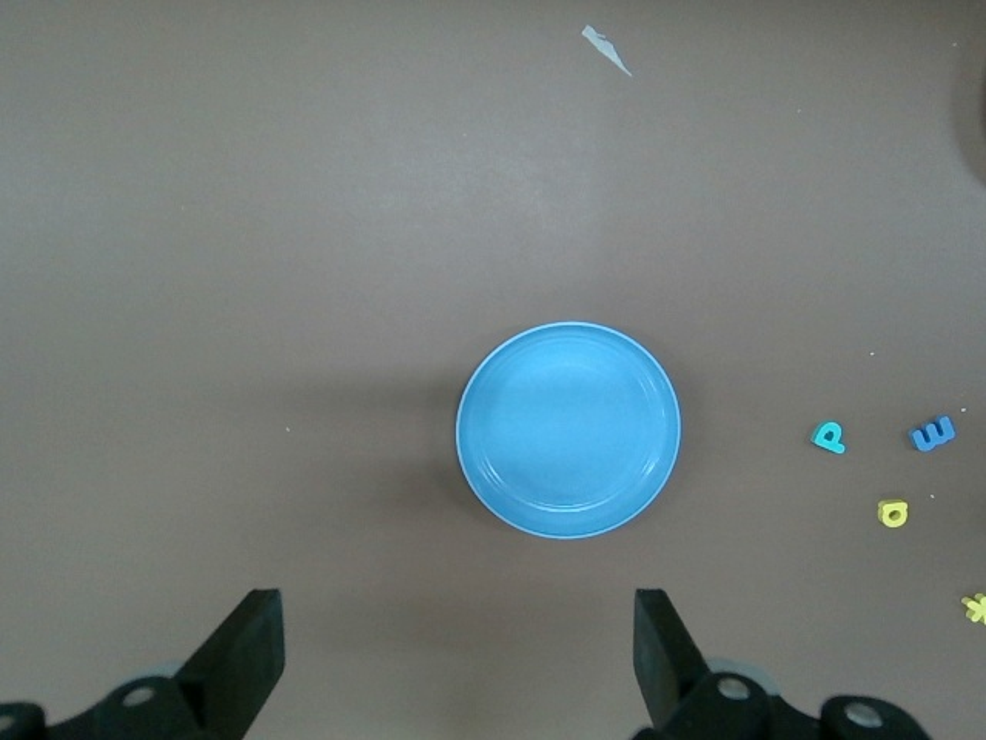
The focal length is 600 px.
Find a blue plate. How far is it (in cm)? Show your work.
Position in the image: (570, 420)
Edges: (456, 430), (680, 430)
Apparent size = 680 − 456 = 224 px
Physical size ≈ 19.6 cm
Depth = focal length × physical size ÷ apparent size = 600 × 19.6 ÷ 224 = 52.5 cm
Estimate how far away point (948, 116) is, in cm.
50.9
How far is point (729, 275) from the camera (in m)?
0.528
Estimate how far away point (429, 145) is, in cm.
50.2
